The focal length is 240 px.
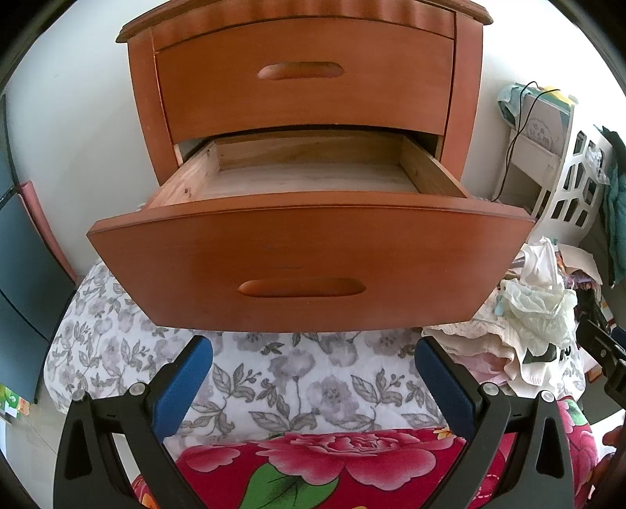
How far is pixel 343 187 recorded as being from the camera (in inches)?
13.21

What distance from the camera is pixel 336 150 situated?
15.23 inches

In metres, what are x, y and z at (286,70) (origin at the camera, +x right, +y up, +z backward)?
(-0.032, 0.232, -0.208)

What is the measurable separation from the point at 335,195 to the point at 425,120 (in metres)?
0.233

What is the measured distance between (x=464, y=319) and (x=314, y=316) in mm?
174

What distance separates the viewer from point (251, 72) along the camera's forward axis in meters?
0.206

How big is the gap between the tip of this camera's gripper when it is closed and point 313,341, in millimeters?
240

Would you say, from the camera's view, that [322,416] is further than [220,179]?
No

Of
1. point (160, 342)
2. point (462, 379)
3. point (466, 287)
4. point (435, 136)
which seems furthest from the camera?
point (160, 342)

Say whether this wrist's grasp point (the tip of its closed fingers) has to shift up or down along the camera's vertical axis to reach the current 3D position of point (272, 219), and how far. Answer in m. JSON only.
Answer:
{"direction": "up", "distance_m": 0.064}

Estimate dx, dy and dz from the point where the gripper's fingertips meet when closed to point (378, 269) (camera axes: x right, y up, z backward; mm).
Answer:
(47, 35, -38)

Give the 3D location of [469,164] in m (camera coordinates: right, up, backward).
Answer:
(0.512, 0.346, -0.617)

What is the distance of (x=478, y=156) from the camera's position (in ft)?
1.932

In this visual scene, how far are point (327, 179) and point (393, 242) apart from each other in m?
0.239

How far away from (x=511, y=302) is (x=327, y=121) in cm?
34.0

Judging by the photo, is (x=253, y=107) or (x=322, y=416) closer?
(x=253, y=107)

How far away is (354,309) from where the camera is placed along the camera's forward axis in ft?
0.684

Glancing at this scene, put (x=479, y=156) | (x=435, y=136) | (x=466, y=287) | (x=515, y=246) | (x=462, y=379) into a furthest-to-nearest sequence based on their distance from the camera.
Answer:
1. (x=479, y=156)
2. (x=435, y=136)
3. (x=466, y=287)
4. (x=515, y=246)
5. (x=462, y=379)

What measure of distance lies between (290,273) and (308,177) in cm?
23.3

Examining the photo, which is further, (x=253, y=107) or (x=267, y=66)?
(x=253, y=107)

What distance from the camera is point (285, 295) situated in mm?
196

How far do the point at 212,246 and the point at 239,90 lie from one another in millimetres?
215

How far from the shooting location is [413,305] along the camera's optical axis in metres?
0.206

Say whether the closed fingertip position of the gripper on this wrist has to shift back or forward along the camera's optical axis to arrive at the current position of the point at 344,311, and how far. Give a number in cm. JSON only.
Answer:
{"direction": "forward", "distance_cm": 8.1}

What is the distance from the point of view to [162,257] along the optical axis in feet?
0.520

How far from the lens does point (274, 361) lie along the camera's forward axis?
336 millimetres

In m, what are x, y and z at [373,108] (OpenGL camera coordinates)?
(0.073, 0.198, -0.242)
